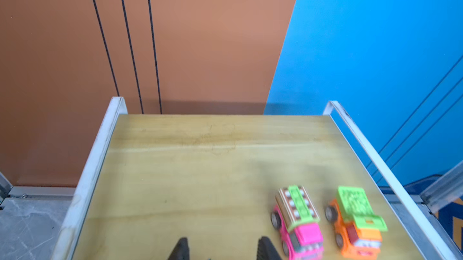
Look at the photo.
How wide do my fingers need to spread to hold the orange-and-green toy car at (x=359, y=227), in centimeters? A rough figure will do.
3 centimeters

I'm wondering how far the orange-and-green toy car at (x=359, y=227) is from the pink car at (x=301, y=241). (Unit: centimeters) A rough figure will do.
5 centimeters

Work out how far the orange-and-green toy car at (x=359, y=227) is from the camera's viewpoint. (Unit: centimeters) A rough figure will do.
17 centimeters

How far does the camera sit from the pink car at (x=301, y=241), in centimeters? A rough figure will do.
16 centimeters

